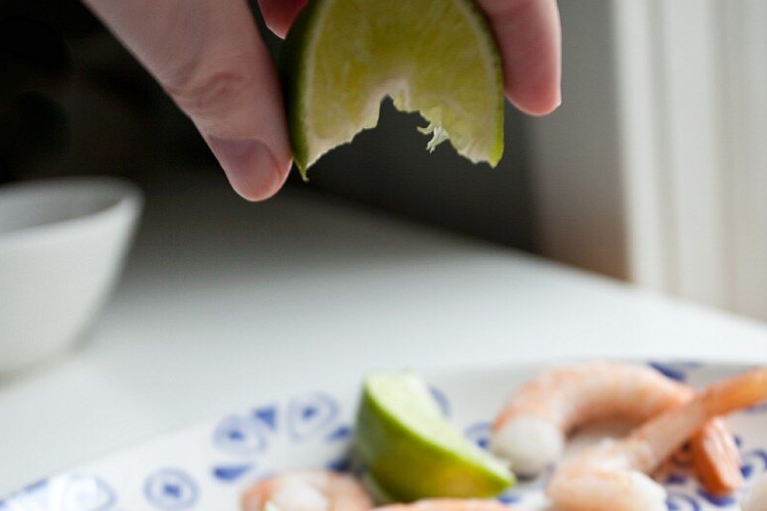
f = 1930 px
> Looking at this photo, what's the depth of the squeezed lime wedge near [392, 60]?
It's about 37.3 centimetres away.
